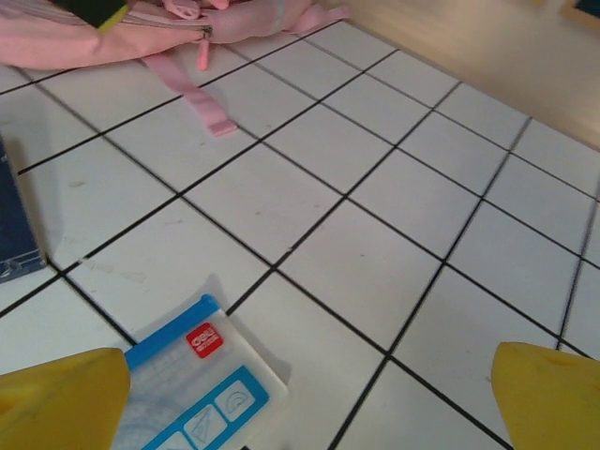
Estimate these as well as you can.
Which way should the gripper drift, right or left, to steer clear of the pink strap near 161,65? Right
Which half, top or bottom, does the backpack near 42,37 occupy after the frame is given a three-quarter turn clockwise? Bottom
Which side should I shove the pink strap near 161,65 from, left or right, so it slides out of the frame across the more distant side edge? Left
